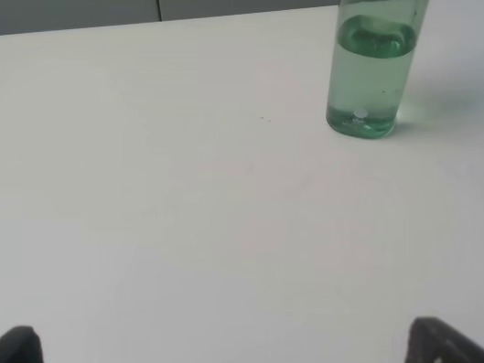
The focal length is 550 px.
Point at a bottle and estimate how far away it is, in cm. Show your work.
Location: (371, 63)
Edges: (333, 48), (410, 65)
Apparent size = sqrt((410 - 333)^2 + (65 - 48)^2) = 79 px
True size ≈ 6.6 cm
Distance from the camera = focal length * true size / apparent size = 550 * 6.6 / 79 = 45.9 cm
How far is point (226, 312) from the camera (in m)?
0.422
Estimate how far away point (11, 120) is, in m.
0.557
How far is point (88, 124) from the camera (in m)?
0.552
